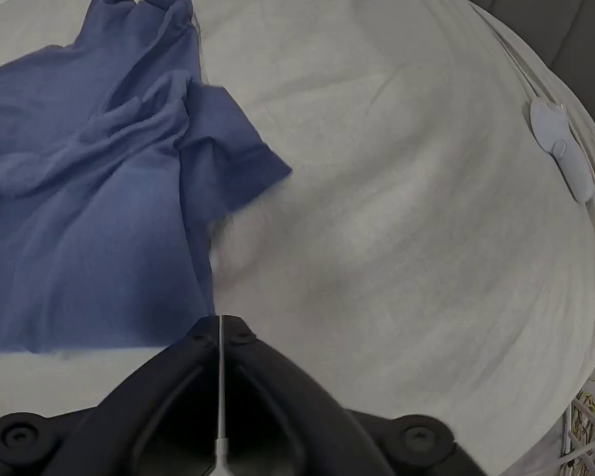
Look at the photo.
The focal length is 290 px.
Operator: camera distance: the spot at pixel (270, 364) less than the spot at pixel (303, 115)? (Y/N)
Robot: Y.
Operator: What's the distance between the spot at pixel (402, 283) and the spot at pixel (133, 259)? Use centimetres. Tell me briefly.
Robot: Approximately 15.8 cm.
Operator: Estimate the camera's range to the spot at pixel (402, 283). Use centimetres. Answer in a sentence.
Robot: I'd say 17.7 cm.
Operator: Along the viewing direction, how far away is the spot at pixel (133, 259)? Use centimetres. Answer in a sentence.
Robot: I'd say 13.8 cm.
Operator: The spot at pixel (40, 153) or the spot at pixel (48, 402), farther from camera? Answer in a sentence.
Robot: The spot at pixel (40, 153) is further.
